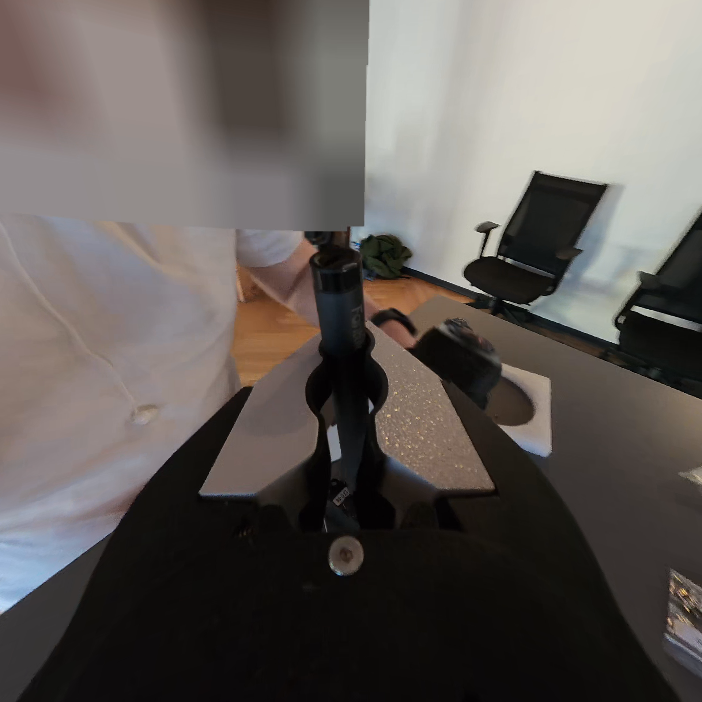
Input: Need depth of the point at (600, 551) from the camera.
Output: ~24.3 cm
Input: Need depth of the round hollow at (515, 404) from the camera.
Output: ~35.8 cm
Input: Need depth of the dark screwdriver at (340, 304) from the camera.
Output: ~9.6 cm
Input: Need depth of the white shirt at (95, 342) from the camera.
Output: ~21.4 cm
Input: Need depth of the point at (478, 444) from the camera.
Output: ~7.5 cm
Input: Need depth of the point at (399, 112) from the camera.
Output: ~229.5 cm
